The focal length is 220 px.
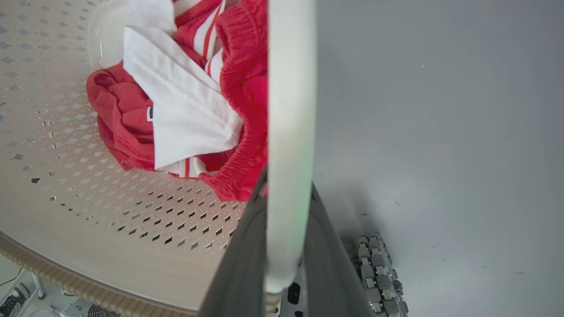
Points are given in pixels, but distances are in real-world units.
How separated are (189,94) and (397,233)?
1.604 feet

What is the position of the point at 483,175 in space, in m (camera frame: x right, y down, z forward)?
(0.393, 0.037, 0.409)

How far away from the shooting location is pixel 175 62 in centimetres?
18.2

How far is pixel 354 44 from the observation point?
15.63 inches

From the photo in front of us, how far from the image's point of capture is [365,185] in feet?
1.568

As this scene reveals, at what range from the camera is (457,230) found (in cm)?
43.2

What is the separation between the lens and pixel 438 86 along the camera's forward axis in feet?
1.257

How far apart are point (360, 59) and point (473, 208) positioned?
369 millimetres

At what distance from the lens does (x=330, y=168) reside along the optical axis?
0.486 meters

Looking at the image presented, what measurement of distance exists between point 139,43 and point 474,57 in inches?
19.15

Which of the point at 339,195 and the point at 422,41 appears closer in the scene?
the point at 422,41

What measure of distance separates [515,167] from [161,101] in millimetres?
592

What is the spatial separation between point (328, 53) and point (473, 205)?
0.414 metres

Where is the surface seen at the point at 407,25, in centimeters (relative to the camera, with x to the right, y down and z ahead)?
(21.8, -22.5, 36.6)

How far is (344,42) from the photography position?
0.400 meters

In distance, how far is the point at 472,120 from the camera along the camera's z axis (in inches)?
15.26

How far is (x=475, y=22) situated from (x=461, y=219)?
0.361 metres

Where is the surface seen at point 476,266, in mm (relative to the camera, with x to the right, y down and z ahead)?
(406, 229, 432)

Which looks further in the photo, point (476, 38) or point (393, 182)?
point (393, 182)

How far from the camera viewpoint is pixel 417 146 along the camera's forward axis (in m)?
0.425
